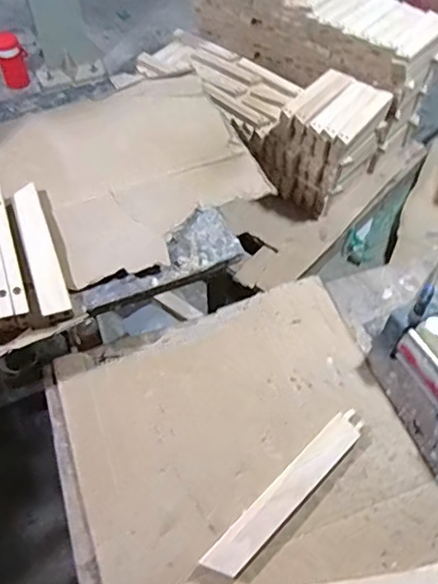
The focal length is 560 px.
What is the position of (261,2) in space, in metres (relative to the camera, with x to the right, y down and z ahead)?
(0.147, -0.993, 1.912)

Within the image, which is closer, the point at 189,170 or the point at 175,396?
the point at 175,396

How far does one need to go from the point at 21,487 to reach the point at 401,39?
5.658 feet

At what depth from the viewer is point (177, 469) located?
81.3cm

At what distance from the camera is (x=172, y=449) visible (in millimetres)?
830

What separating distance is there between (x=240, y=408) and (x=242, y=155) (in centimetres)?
49.9

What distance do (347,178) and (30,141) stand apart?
1168mm

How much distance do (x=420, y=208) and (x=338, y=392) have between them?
4.347 ft

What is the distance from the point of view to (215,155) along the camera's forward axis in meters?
1.074

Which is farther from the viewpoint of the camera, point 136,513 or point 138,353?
point 138,353

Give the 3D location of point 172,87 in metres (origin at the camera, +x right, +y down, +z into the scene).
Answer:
(-0.096, -0.426, 1.158)

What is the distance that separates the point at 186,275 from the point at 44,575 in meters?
0.870

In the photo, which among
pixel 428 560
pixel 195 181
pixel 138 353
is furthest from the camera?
pixel 195 181

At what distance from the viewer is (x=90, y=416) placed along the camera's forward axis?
857 millimetres

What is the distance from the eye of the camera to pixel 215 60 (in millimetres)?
2058

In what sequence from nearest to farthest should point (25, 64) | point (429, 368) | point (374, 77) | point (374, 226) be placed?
point (429, 368)
point (374, 77)
point (374, 226)
point (25, 64)

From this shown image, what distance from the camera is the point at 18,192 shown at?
39.53 inches

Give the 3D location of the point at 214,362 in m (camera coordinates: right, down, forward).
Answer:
(-0.008, 0.114, 0.903)

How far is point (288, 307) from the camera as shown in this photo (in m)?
0.970

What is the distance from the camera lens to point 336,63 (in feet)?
6.161

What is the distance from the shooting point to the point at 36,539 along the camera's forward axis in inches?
57.00

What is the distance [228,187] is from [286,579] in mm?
642

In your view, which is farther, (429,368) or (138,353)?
(138,353)
